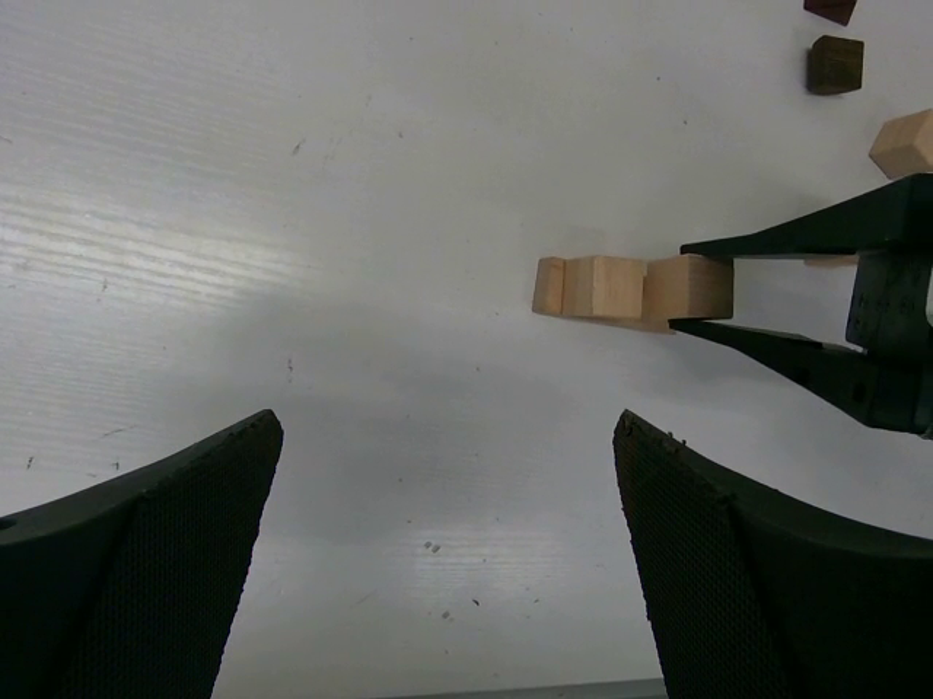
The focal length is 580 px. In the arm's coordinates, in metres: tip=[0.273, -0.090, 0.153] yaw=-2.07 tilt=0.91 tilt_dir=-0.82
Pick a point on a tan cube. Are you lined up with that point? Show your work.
Tan cube: pixel (901, 152)
Spot straight below the gripper: (346, 377)
Offset right in the picture ≈ 0.368 m
Offset up in the picture ≈ 0.148 m
Picture right, in the arm's axes = (cos(yaw), sin(yaw)) = (cos(-2.07), sin(-2.07)) = (-0.479, -0.878)
Picture up, in the arm's axes = (-sin(yaw), cos(yaw)) = (0.878, -0.479)
Move = offset right × picture right + offset up × picture up = 0.368 × (-0.479, -0.878) + 0.148 × (0.878, -0.479) = (-0.046, -0.394) m
Target = tip + move = (0.273, -0.090) + (-0.046, -0.394) = (0.227, -0.484) m
Distance to move = √((-0.046)² + (-0.394)²) = 0.397 m
Lined up (within 0.02 m)? 0.397 ≥ 0.02, so no
